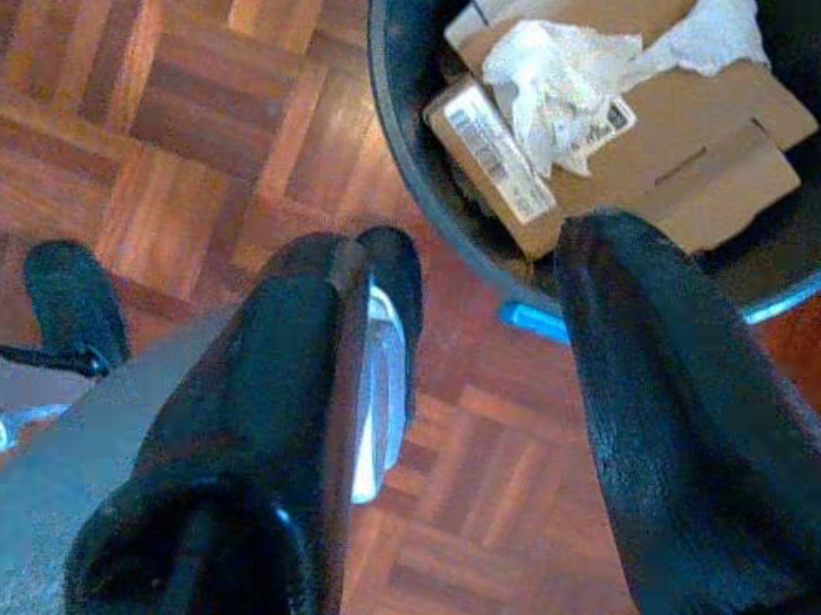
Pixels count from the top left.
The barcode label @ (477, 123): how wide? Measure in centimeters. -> 3.0
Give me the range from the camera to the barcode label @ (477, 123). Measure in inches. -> 18.7
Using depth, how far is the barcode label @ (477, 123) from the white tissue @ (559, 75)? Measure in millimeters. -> 70
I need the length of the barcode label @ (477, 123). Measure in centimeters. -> 10.2
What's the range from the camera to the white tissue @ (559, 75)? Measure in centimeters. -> 48.5
